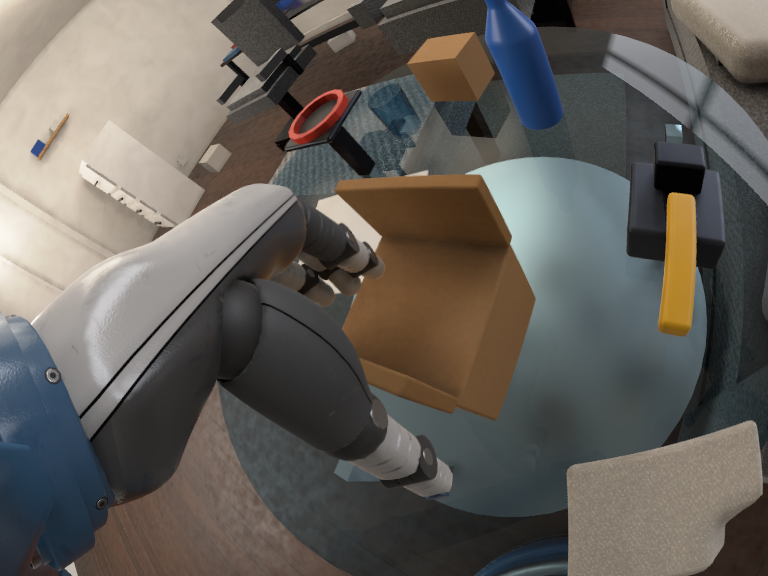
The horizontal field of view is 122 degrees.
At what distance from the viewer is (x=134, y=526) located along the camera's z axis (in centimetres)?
177.1

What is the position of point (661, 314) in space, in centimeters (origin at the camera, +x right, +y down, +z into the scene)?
(19.8, 1.9, 20.5)

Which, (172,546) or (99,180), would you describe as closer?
(172,546)

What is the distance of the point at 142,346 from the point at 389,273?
260mm

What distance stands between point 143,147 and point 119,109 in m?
1.278

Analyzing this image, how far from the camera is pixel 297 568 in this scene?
3.539 ft

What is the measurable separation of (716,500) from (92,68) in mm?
5299

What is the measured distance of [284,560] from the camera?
3.680 ft

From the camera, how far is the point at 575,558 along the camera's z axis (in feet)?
0.681

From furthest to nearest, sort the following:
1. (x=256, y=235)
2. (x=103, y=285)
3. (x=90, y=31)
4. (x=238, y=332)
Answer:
1. (x=90, y=31)
2. (x=256, y=235)
3. (x=238, y=332)
4. (x=103, y=285)

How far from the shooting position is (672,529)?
174 millimetres

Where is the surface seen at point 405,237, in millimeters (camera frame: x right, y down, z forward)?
(19, -46, 325)

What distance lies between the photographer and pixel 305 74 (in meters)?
3.319

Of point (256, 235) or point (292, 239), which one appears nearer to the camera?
point (256, 235)

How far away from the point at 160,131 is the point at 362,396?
4.936m

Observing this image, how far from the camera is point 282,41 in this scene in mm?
1926

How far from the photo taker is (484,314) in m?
0.253

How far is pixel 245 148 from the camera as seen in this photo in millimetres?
3190

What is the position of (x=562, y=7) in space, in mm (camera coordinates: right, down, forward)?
(972, -1528, 1383)

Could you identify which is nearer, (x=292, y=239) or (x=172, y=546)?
(x=292, y=239)

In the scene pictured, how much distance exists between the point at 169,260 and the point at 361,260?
165 mm

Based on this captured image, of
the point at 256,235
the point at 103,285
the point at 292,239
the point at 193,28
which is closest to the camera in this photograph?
the point at 103,285

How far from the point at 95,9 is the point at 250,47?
3.124 meters
